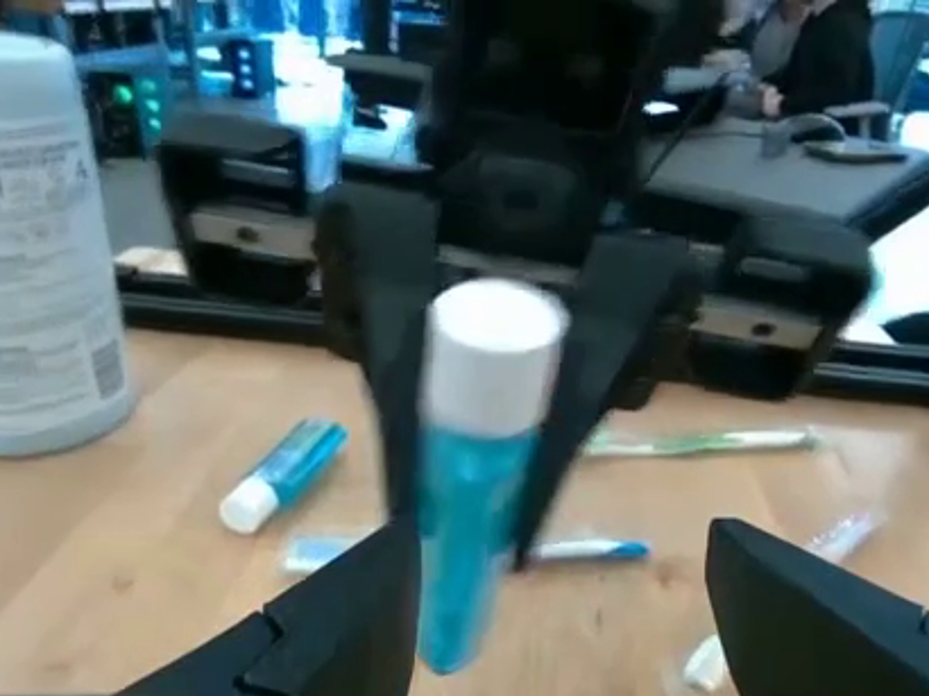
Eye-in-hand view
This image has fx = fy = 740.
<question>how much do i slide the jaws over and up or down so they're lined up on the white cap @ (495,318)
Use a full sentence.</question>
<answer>Depth aside, aligning with the white cap @ (495,318) needs a move of 1.0cm to the left and 2.7cm up.</answer>
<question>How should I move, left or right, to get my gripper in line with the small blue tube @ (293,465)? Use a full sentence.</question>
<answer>To grasp the small blue tube @ (293,465), the jaws have to slide left.</answer>
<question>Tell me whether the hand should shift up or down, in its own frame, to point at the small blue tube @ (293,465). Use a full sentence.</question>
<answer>In the gripper's frame, pointing straight at the small blue tube @ (293,465) requires the gripper to move down.</answer>
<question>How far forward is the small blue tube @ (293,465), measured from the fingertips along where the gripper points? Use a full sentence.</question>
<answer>Projected onto the approach axis, the distance from the fingertips to the small blue tube @ (293,465) comes to 26.8cm.</answer>
